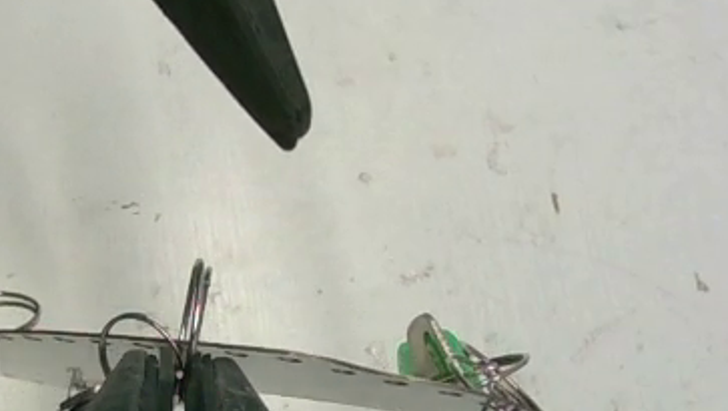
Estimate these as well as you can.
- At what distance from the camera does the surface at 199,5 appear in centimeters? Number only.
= 16.8
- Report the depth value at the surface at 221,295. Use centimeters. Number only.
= 45.2
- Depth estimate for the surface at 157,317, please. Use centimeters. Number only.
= 44.0
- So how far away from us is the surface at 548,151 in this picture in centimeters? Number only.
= 53.1
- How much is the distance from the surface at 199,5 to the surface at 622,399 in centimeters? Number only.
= 39.4
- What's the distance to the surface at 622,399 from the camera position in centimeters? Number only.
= 49.5
